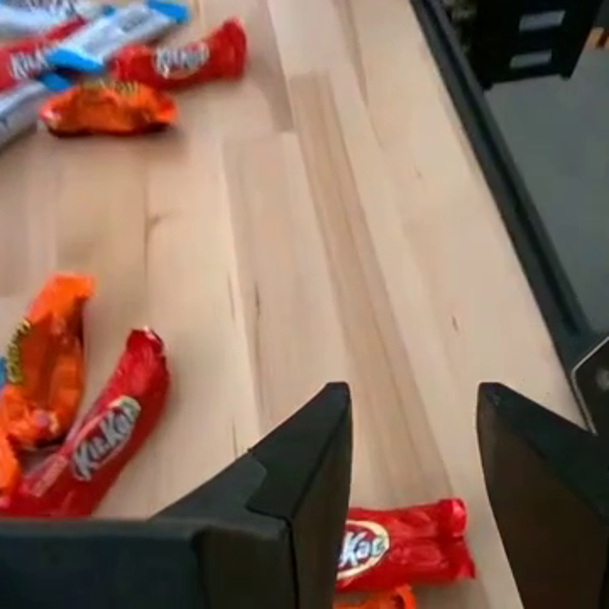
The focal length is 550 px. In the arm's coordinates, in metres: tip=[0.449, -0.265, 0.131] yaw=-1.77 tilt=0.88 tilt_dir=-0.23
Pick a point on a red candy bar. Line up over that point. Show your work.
Red candy bar: at (396, 545)
Going straight down, the gripper lands at: (382, 515)
Offset right in the image ~ 0.005 m
Offset up in the image ~ -0.011 m
Image right, in the arm's axes = (cos(yaw), sin(yaw)) = (cos(-1.77), sin(-1.77)) = (-0.198, -0.980)
Image up, in the arm's axes = (-sin(yaw), cos(yaw)) = (0.980, -0.198)
Move = offset right * image right + offset up * image up = 0.005 * (-0.198, -0.980) + (-0.011) * (0.980, -0.198) = (-0.012, -0.003) m
Target = tip + move = (0.449, -0.265) + (-0.012, -0.003) = (0.437, -0.268) m
Distance to move = sqrt((-0.012)**2 + (-0.003)**2) = 0.012 m
Already lined up (within 0.02 m)? 0.012 < 0.02, so yes
